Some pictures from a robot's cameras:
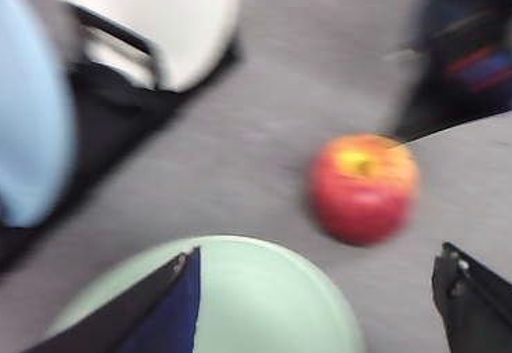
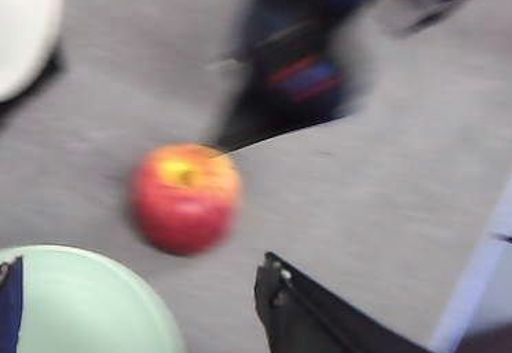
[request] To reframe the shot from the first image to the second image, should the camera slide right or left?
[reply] right
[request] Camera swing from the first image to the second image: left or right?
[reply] right
